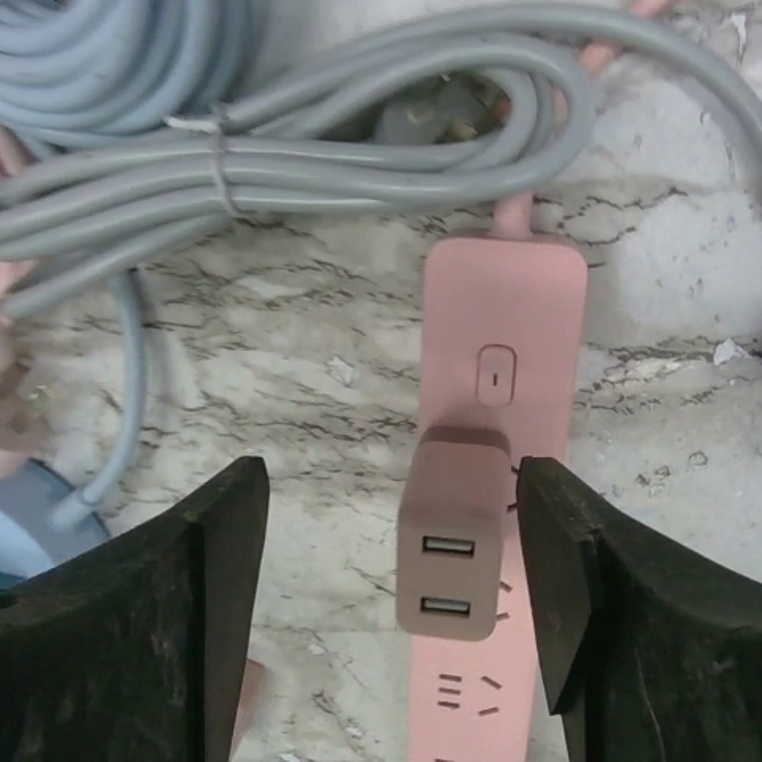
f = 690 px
**If the photo is revealed on screen with an upward wipe, which of the brown adapter near (456, 532) or the pink power strip near (500, 318) shows up first?**
The brown adapter.

**Tearing strips off a print of this image starting at its bottom, which of the brown adapter near (456, 532) or the pink power strip near (500, 318) is torn away first?**
The brown adapter.

